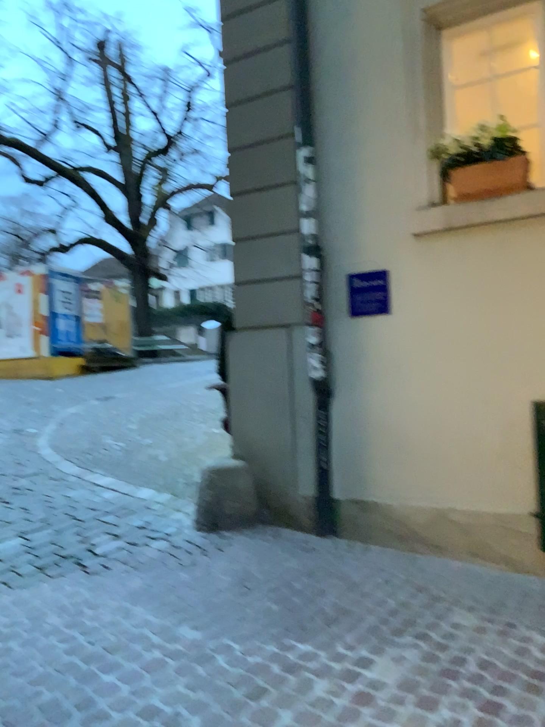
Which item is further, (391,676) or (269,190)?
(269,190)

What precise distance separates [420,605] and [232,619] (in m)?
0.91

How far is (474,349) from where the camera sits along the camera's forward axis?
352 cm

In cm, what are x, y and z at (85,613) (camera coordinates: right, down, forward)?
(-87, 120, 282)

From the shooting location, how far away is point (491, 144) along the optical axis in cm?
347

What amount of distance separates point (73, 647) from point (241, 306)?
2.45m

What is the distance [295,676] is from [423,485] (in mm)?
1644

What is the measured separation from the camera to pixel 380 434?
150 inches

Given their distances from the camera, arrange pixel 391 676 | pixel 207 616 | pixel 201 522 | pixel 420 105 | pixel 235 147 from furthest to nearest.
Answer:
pixel 235 147 > pixel 201 522 > pixel 420 105 > pixel 207 616 > pixel 391 676

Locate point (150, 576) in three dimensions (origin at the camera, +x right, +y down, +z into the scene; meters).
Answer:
(-0.65, 1.19, 3.25)

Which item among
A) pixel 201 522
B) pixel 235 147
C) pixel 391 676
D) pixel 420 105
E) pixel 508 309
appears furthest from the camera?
pixel 235 147

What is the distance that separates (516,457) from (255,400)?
172 cm

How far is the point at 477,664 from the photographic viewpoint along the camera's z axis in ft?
7.88

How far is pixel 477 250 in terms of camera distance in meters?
3.50

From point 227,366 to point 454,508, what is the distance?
1.82 m

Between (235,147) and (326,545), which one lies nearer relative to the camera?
(326,545)

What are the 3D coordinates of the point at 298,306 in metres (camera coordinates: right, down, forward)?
(0.18, -0.33, 4.07)

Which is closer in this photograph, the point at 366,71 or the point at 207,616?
the point at 207,616

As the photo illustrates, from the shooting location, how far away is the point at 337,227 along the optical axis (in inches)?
155

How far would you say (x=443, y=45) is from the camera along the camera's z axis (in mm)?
3756

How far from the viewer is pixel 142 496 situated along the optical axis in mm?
4672

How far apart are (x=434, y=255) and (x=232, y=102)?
1.86 m

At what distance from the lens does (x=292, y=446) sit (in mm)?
4105
